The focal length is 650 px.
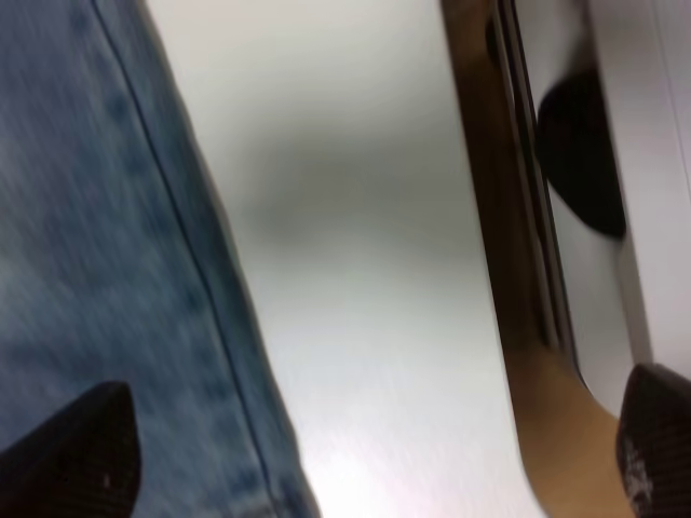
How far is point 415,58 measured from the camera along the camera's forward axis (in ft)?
0.629
